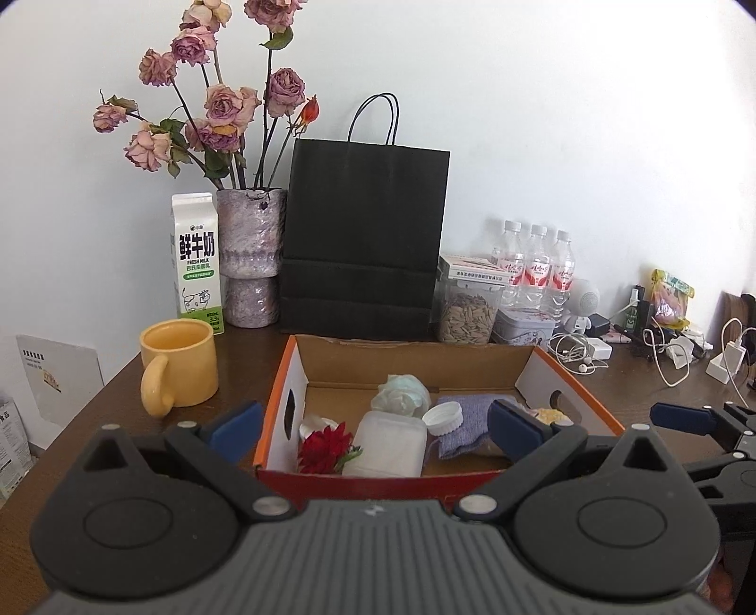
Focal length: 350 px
Relative to the lilac cloth at pixel (463, 441), which way is the milk carton at pixel (193, 212) in the photo: right or left?
=> Left
Which way along the image's horizontal axis does the milk carton at pixel (193, 212) need to go to meet the white lid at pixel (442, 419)? Reply with left or right.
=> Right
If the red flower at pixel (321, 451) were picked up and set down at the milk carton at pixel (193, 212), which way would it have moved across the image: left or right?
=> Left
